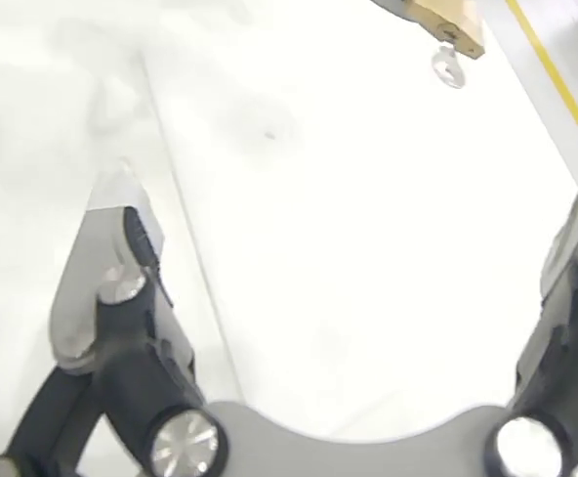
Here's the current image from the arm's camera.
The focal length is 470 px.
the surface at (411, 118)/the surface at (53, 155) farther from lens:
surface at (411, 118)
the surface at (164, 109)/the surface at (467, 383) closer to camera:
surface at (164, 109)
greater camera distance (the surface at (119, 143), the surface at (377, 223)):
surface at (377, 223)
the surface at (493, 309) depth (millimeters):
411
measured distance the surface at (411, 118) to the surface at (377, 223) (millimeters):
120
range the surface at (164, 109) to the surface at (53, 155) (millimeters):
77
